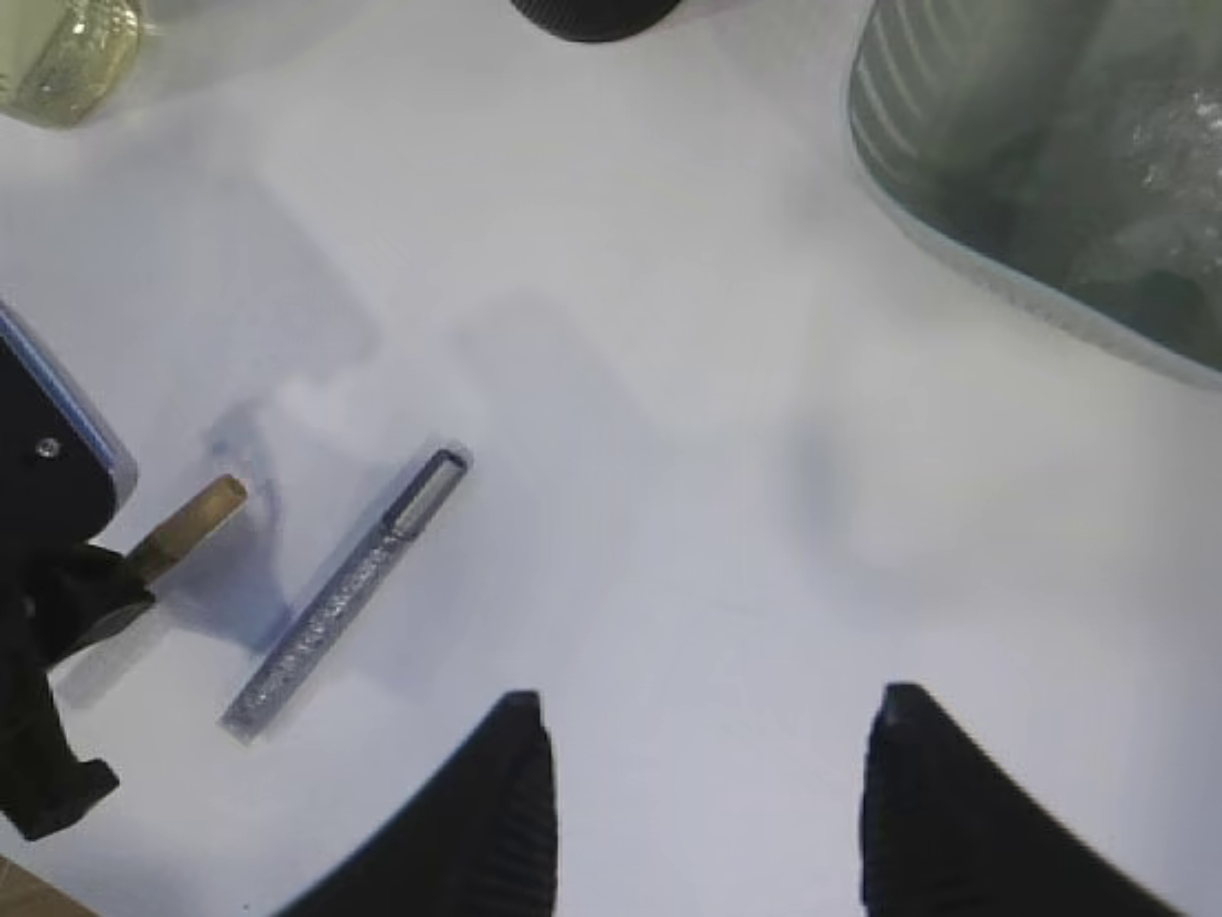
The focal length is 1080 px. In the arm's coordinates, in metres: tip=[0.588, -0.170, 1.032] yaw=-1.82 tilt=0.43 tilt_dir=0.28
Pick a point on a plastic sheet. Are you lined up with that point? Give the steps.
Plastic sheet: at (1209, 145)
Where the gripper would land: (852, 527)
Offset right in the picture ≈ 0.097 m
Offset up in the picture ≈ 0.108 m
Picture right, in the arm's axes = (cos(yaw), sin(yaw)) = (cos(-1.82), sin(-1.82)) = (-0.247, -0.969)
Picture up, in the arm's axes = (-sin(yaw), cos(yaw)) = (0.969, -0.247)
Move = offset right × picture right + offset up × picture up = 0.097 × (-0.247, -0.969) + 0.108 × (0.969, -0.247) = (0.081, -0.121) m
New position = tip + move = (0.588, -0.170) + (0.081, -0.121) = (0.669, -0.291) m
Length of the move = √(0.081² + (-0.121)²) = 0.146 m
Lined up (within 0.02 m)? 0.146 ≥ 0.02, so no
